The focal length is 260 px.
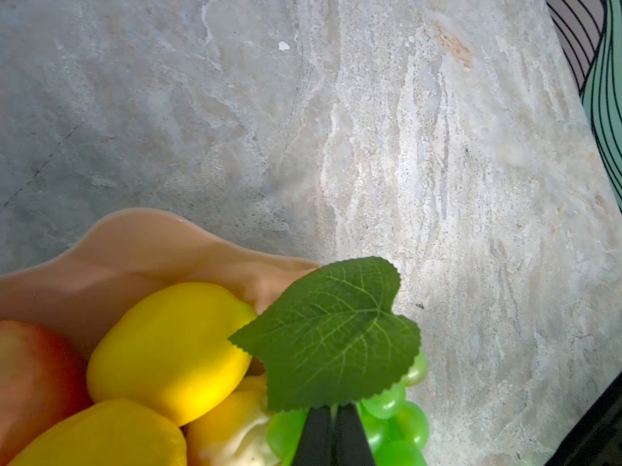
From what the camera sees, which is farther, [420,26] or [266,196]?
[420,26]

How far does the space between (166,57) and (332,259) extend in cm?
18.4

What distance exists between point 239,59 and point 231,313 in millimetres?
178

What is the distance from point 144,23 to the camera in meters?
0.196

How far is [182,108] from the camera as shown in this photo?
0.198 metres

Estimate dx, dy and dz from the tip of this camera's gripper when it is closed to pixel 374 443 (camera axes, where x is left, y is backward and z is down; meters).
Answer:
(-0.025, -0.031, 0.043)

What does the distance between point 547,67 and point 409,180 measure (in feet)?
0.735

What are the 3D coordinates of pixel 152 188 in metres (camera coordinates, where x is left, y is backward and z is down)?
(0.109, -0.191, -0.028)

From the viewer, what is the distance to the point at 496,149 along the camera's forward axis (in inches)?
10.22

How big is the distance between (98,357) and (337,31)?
0.873 feet

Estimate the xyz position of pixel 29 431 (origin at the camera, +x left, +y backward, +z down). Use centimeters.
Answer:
(10.3, -10.2, 6.9)

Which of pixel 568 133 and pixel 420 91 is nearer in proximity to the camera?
pixel 420 91

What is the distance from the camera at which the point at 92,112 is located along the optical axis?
186 mm

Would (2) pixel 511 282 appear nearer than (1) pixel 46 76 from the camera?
No

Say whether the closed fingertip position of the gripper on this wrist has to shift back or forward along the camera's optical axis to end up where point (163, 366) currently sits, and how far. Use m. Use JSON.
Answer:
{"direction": "forward", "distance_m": 0.026}

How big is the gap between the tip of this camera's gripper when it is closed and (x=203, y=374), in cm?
6.4

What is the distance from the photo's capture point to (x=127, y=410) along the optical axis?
108mm

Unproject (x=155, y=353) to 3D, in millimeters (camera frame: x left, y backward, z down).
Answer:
(68, -120, 50)

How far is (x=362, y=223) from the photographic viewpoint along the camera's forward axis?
22.3 cm

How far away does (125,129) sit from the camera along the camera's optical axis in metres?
0.189

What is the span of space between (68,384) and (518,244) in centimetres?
35.6

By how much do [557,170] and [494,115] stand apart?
101 mm

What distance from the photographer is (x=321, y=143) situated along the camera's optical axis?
0.719 ft

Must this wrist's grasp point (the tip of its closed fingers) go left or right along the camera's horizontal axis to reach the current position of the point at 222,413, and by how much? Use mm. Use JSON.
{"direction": "left", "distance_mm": 51}

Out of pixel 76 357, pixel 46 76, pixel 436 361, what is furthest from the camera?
pixel 436 361

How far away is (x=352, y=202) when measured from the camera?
222mm

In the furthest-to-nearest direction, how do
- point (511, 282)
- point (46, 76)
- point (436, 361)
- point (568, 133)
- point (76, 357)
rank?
1. point (568, 133)
2. point (511, 282)
3. point (436, 361)
4. point (46, 76)
5. point (76, 357)
